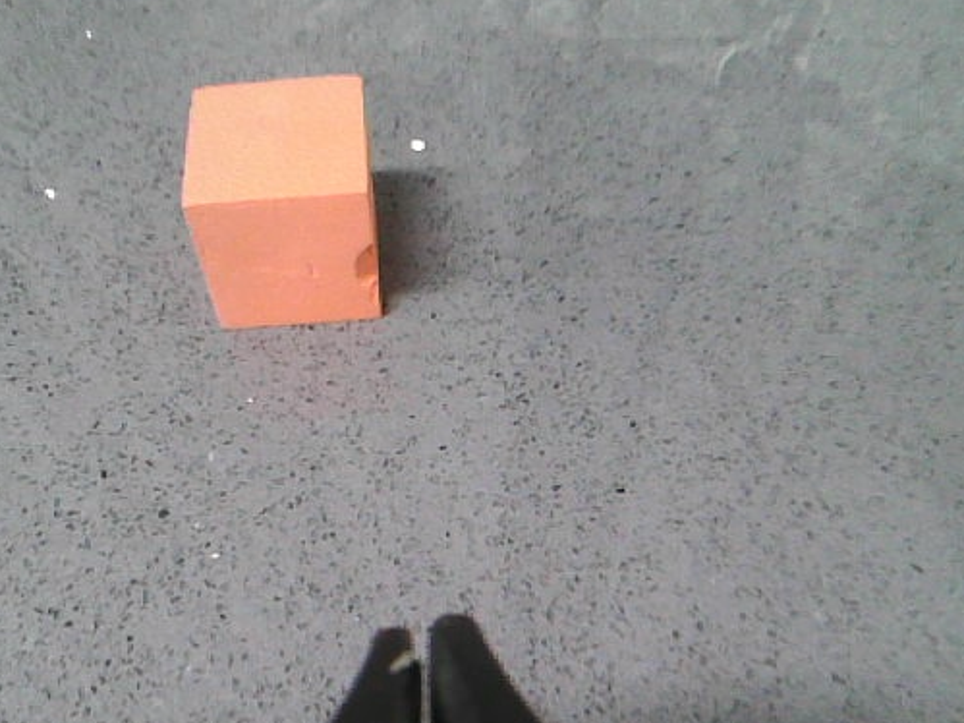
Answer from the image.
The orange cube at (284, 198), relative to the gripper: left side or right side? My answer: left.
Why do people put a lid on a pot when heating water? A lid keeps heat in, so the water boils sooner.
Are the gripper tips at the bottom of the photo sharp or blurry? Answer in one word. Blurry
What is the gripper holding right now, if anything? The gripper doesn't appear to be holding anything.
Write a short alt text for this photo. A bright block rests on a speckled gray surface, with dark gripper tips at the bottom edge.
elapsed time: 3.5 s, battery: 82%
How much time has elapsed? The elapsed time is 3.5 seconds.
